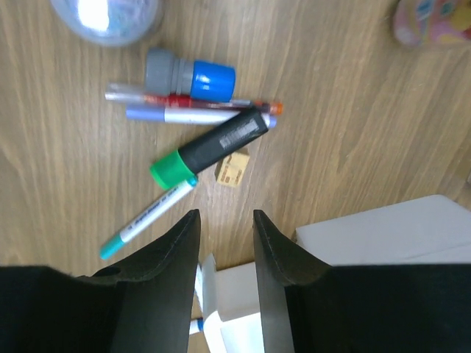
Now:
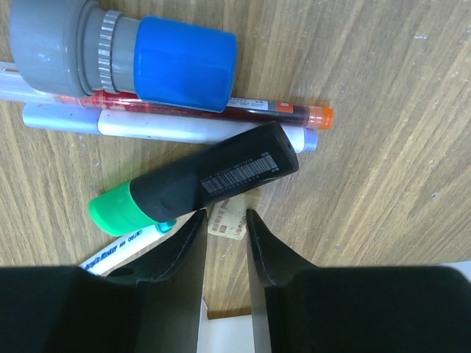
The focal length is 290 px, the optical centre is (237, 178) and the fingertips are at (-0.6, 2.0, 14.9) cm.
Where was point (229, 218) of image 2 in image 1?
[231, 171]
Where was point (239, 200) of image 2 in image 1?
[237, 157]
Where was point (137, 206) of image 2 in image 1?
[183, 161]
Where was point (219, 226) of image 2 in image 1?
[225, 177]
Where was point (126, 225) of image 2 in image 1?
[173, 178]
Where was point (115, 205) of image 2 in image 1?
[168, 164]
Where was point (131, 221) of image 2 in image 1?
[176, 173]
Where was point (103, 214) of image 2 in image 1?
[160, 171]
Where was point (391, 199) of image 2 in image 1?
[324, 160]
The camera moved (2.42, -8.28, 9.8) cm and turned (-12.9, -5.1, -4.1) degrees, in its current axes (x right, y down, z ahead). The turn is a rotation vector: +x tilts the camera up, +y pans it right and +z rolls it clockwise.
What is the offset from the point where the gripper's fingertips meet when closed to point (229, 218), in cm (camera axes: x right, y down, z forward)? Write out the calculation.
In image 1: (231, 171)
Lens distortion: small
Without the rotation = (231, 171) rotated by (12.9, 5.1, 4.1) degrees = (260, 105)
Shift in y = 105 - 218 = -113 px
Pixels from centre = 105 - 178 = -73 px
Depth = (focal length × move down - pixels from centre × move ahead) / shift = (290 × (-8.28) - (-73) × 9.8) / (-113) = (-2401.2 - (-715.4)) / (-113) = -1685.8 / (-113) = 14.9 cm
Right of the camera = (x - centre x) × depth / focal length = (229 - 237) × 14.9 / 290 = -0.4 cm
Down from the camera = (y - centre y) × depth / focal length = (218 - 178) × 14.9 / 290 = 2.1 cm
Offset = (right, down, depth) - fingertips = (-0.4, 2.1, 14.9) - (-0.6, 2.0, 14.9) = (0.2, 0.1, 0.0) cm
Between the fingers? yes
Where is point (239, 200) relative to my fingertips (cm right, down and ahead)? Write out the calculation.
In image 1: (237, 157)
Lens distortion: small
Without the rotation = (237, 157) rotated by (12.9, 5.1, 4.1) degrees = (268, 90)
Shift in y = 90 - 200 = -110 px
Pixels from centre = 90 - 178 = -88 px
Depth = (focal length × move down - pixels from centre × move ahead) / shift = (290 × (-8.28) - (-88) × 9.8) / (-110) = (-2401.2 - (-862.4)) / (-110) = -1538.8 / (-110) = 14.0 cm
Right of the camera = (x - centre x) × depth / focal length = (239 - 237) × 14.0 / 290 = 0.1 cm
Down from the camera = (y - centre y) × depth / focal length = (200 - 178) × 14.0 / 290 = 1.1 cm
Offset = (right, down, depth) - fingertips = (0.1, 1.1, 14.0) - (-0.6, 2.0, 14.9) = (0.7, -0.9, -0.9) cm
Between the fingers? maybe
